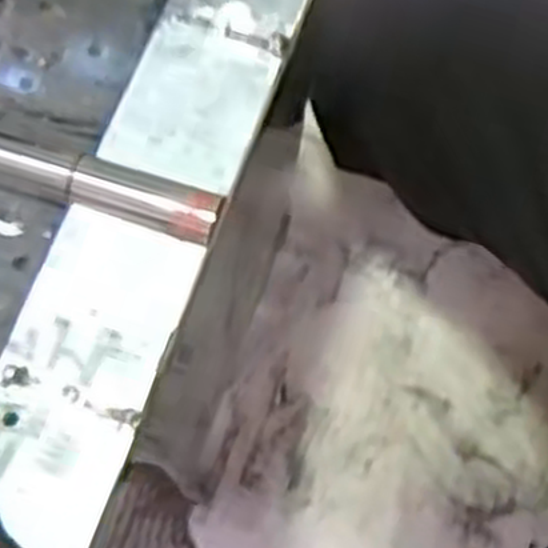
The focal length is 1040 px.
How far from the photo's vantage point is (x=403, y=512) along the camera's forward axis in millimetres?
740

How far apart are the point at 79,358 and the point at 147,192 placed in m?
0.060

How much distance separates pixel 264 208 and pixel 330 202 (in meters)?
0.049

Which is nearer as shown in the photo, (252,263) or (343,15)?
(343,15)

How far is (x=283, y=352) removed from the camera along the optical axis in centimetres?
76.1

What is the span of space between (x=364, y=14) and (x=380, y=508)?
37.3cm

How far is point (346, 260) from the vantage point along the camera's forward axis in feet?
2.572

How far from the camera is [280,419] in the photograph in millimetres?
757

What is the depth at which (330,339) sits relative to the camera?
76.0 centimetres

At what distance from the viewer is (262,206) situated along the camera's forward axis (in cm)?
76.0

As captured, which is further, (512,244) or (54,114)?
(512,244)

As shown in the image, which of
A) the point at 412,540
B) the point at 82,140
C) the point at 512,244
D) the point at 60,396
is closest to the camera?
the point at 60,396

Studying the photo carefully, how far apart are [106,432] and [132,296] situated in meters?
0.045

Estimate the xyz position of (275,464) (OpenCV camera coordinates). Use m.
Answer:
(0.002, 0.133, 0.754)

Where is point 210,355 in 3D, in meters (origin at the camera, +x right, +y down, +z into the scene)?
(-0.045, 0.057, 0.760)

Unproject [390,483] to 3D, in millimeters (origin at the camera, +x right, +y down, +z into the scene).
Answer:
(82, 146, 744)

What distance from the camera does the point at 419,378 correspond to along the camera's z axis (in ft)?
2.458

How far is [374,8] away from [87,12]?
17.2 centimetres

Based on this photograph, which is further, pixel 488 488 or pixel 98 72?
pixel 488 488

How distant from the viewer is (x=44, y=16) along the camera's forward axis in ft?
1.274

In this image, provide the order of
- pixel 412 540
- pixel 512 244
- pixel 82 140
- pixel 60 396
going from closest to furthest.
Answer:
pixel 60 396 < pixel 82 140 < pixel 512 244 < pixel 412 540

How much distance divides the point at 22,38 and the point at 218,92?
0.078 metres

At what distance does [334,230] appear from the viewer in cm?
77.1
